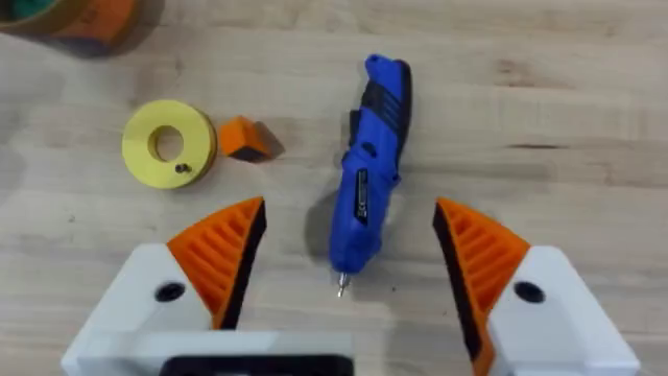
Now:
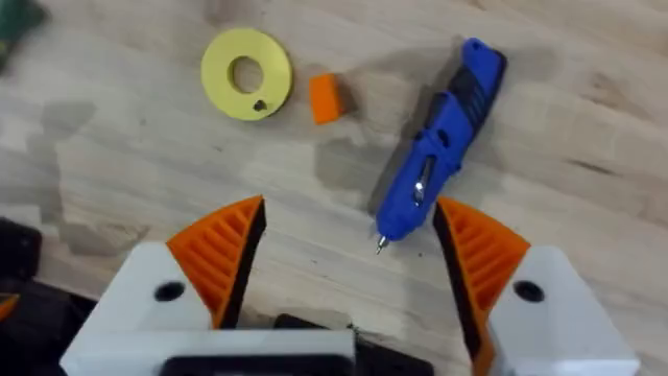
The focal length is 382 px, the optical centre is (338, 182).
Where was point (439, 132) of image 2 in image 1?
[364, 145]
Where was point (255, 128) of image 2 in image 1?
[185, 198]
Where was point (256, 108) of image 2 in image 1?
[178, 170]
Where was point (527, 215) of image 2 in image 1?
[491, 215]
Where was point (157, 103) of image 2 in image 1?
[85, 196]
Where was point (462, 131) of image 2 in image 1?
[386, 138]
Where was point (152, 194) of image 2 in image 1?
[90, 296]
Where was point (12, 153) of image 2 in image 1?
out of view
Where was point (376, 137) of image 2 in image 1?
[310, 173]
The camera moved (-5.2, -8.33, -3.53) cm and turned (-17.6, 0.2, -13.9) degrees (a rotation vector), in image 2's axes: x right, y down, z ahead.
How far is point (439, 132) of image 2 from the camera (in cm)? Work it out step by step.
In image 1: (364, 145)
Lens distortion: small
Without the rotation = (364, 145) rotated by (17.6, -0.2, 13.9) degrees = (388, 28)
Disparity in y = 28 - 132 = -104 px
Pixels from centre = 28 - 182 = -154 px
Depth = (focal length · move down - pixels from centre · move ahead) / disparity = (382 · (-8.33) - (-154) · (-3.53)) / (-104) = (-3182.06 - 543.62) / (-104) = -3725.68 / (-104) = 35.8 cm
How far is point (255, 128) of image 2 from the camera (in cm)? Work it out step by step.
In image 1: (185, 198)
Lens distortion: small
Without the rotation = (185, 198) rotated by (17.6, -0.2, 13.9) degrees = (191, 39)
Disparity in y = 39 - 128 = -89 px
Pixels from centre = 39 - 182 = -143 px
Depth = (focal length · move down - pixels from centre · move ahead) / disparity = (382 · (-8.33) - (-143) · (-3.53)) / (-89) = (-3182.06 - 504.79) / (-89) = -3686.85 / (-89) = 41.4 cm
